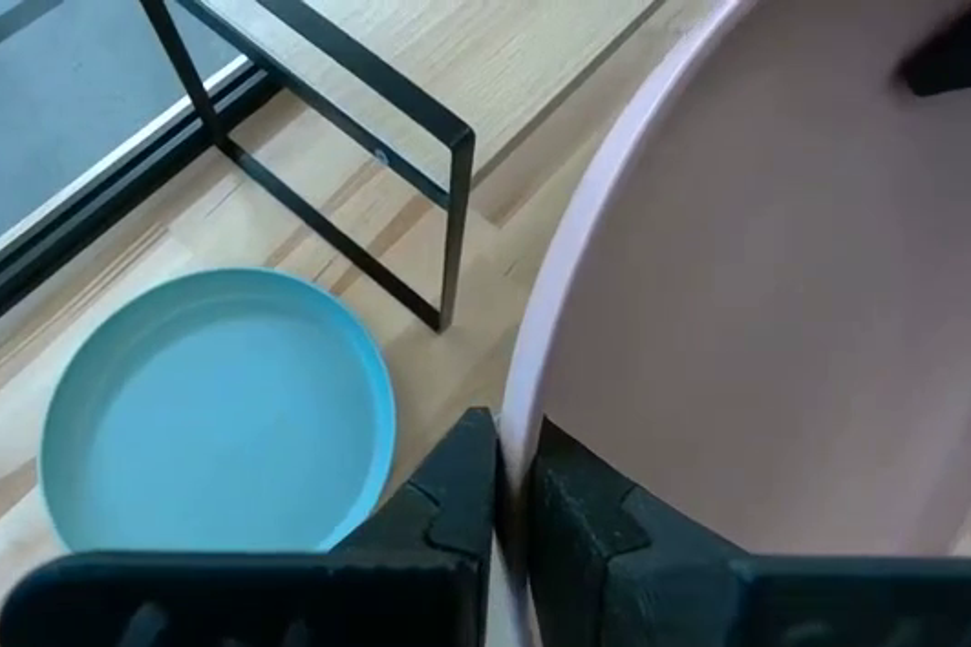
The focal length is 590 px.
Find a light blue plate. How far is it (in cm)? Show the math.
Pixel: (218, 445)
Endpoints: (50, 410), (394, 410)
Size in pixels = 394 - 50 = 344 px
Physical size ~ 18.5 cm
Depth = focal length * physical size / size in pixels = 590 * 18.5 / 344 = 31.7 cm
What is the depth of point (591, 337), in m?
0.117
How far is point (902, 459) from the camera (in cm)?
17.3
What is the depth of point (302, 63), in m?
0.240
